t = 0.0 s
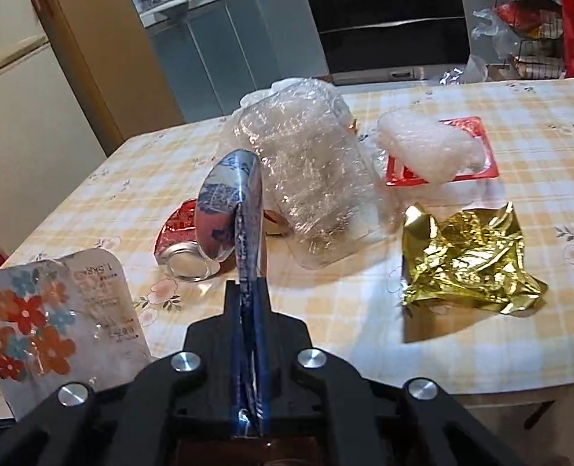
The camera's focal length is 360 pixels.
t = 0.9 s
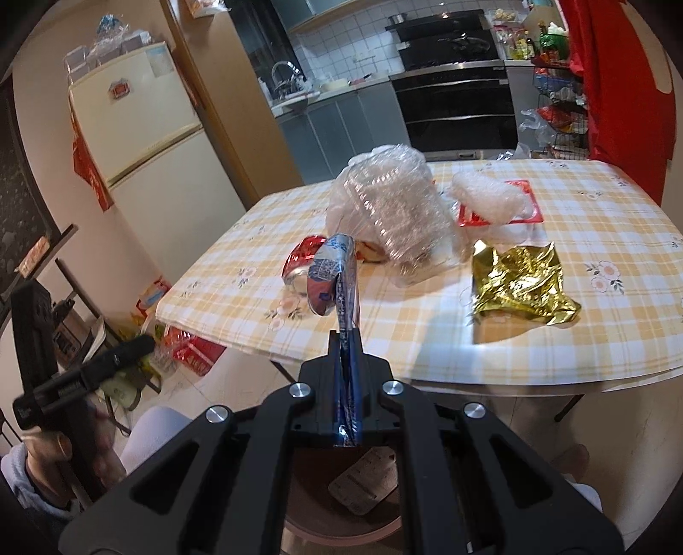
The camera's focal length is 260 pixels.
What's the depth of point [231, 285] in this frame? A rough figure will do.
Approx. 508 millimetres.

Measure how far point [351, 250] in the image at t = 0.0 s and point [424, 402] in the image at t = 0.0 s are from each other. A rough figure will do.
Approx. 299 millimetres.

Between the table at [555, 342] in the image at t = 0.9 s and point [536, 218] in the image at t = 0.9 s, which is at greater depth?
Point [536, 218] in the image at t = 0.9 s.

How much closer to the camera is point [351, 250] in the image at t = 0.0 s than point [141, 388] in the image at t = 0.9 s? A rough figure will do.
673 millimetres.

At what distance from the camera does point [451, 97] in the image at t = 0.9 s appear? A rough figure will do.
Approx. 1507 millimetres.

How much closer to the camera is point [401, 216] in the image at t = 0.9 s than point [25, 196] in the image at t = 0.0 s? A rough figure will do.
503 millimetres.

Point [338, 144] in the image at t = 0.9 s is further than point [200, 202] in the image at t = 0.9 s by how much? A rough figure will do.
Approx. 762 millimetres.

